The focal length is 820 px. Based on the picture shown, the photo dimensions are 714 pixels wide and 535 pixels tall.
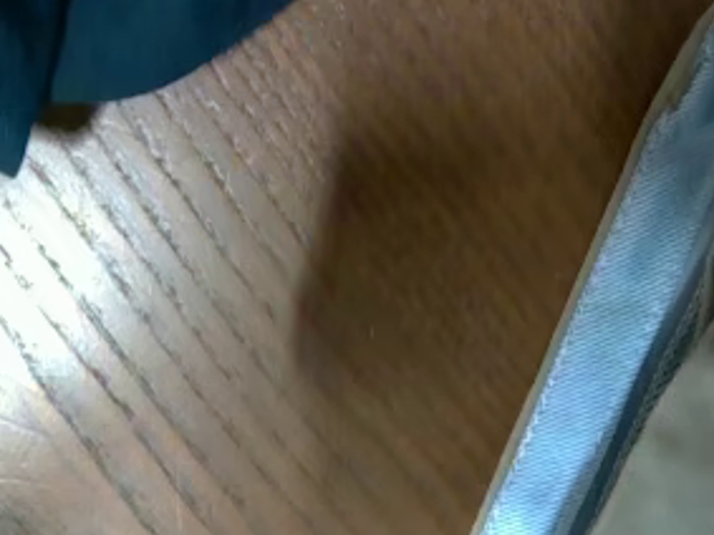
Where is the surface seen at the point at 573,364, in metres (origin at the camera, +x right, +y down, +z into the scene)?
(0.040, 0.018, 0.152)

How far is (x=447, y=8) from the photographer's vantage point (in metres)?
0.139

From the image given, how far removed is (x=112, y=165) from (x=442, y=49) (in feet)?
0.195

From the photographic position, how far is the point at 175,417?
152 millimetres

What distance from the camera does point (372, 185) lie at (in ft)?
0.474

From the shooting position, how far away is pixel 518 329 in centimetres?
15.2

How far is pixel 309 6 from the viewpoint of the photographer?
0.138 m

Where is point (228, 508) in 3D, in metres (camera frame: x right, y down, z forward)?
(-0.025, 0.047, 0.157)

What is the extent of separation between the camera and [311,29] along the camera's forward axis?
0.454 feet

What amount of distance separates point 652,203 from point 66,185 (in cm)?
10.2

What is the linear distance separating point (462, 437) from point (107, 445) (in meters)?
0.067

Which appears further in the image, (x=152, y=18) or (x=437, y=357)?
(x=437, y=357)

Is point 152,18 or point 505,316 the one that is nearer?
point 152,18

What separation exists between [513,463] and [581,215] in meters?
0.049

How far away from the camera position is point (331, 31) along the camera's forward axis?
0.139 m

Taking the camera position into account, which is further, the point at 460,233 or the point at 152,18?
the point at 460,233

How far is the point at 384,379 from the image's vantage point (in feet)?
0.500

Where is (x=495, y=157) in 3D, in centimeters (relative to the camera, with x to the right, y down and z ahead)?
(2.4, -1.9, 14.5)

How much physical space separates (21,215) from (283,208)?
4.5 centimetres

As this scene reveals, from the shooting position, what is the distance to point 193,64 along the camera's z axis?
13.1cm
